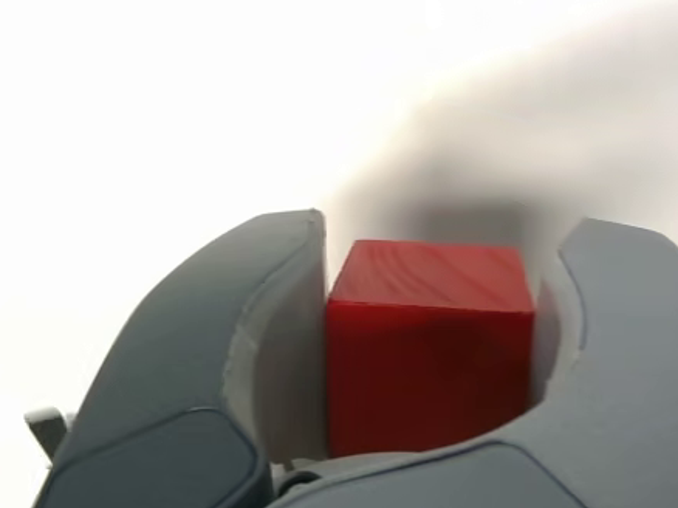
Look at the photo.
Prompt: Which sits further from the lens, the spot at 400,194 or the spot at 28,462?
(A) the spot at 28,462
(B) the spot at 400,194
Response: A

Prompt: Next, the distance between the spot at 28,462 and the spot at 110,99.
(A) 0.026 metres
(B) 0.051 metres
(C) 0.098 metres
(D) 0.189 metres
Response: D

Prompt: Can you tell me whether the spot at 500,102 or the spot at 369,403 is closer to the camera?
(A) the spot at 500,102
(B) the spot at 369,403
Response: B

